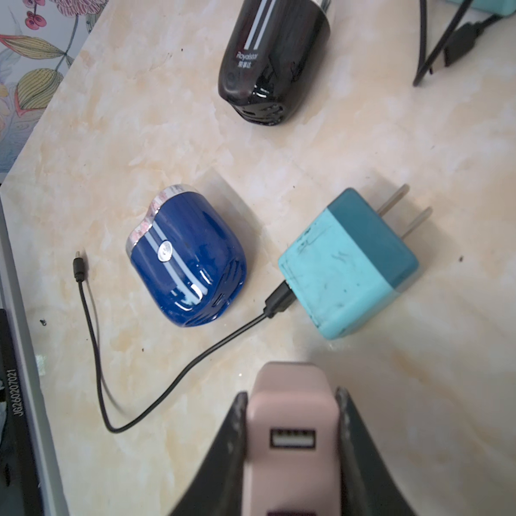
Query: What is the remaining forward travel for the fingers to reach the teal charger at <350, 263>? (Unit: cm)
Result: Around 3.2 centimeters
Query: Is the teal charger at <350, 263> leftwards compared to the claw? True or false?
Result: False
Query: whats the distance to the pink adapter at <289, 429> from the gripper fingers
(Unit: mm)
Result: Around 21 millimeters
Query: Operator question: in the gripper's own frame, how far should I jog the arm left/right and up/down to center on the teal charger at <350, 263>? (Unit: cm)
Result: Right by 2.2 centimeters; up by 3.5 centimeters
